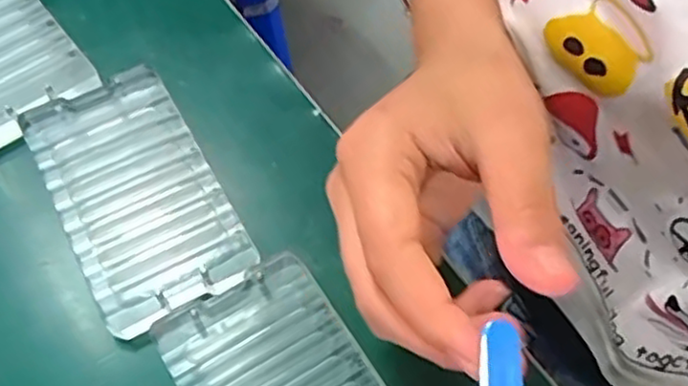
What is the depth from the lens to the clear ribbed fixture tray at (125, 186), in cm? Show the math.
Edge pixels: (85, 93), (188, 302)
Real span across the view ~ 10.4 cm
Span in the image = sqrt((188 - 85)**2 + (302 - 93)**2) = 233 px
Focal length ~ 680 px
Distance = focal length * real span / span in the image = 680 * 10.4 / 233 = 30.4 cm
